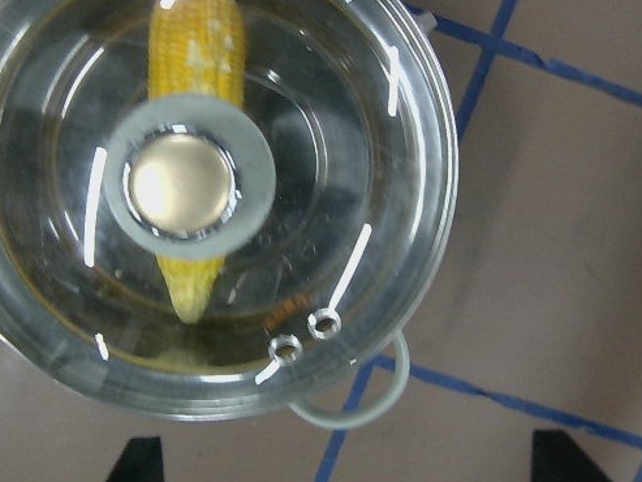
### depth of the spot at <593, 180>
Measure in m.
It's about 0.430 m away.

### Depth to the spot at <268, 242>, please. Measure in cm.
I'd say 38.9 cm.

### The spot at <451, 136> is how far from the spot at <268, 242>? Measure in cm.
It's about 14.8 cm.

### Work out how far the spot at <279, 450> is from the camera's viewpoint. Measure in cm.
About 44.8 cm.

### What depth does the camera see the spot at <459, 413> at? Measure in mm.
The camera is 457 mm from the spot at <459, 413>.

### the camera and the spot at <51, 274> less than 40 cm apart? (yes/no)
yes

